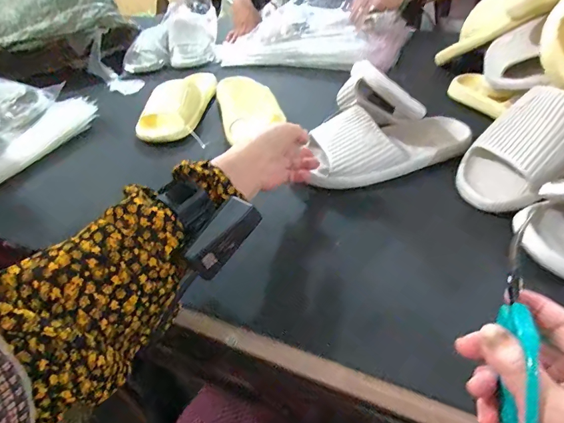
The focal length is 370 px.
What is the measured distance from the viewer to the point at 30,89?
719mm

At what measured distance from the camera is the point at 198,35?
0.906 meters

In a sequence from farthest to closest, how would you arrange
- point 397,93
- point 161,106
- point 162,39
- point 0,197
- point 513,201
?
point 162,39, point 161,106, point 0,197, point 397,93, point 513,201

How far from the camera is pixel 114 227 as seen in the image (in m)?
0.285

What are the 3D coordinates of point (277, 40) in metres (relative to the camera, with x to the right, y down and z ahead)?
(-0.012, -0.389, 0.862)

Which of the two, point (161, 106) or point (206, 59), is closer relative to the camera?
point (161, 106)

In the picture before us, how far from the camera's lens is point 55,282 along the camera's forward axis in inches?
9.90

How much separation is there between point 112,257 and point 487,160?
438mm

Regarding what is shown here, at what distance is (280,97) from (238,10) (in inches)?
11.47

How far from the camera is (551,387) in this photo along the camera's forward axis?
0.692ft

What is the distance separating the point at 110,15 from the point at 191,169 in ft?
2.584

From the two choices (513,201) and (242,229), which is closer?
(242,229)

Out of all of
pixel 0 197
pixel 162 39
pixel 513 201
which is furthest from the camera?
pixel 162 39

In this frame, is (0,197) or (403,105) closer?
(403,105)

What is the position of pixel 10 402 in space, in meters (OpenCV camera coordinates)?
(-0.160, 0.112, 0.213)

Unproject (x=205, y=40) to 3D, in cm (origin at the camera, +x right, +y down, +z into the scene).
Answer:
(-18.8, -41.7, 91.6)

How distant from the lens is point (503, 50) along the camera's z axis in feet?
1.924

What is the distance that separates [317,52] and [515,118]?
514 mm

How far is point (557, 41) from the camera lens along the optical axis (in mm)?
411

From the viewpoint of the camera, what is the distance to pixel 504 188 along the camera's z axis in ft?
1.445

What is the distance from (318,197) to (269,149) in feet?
0.377

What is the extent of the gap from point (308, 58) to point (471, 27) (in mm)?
338

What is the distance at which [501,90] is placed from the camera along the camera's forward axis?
1.900 ft
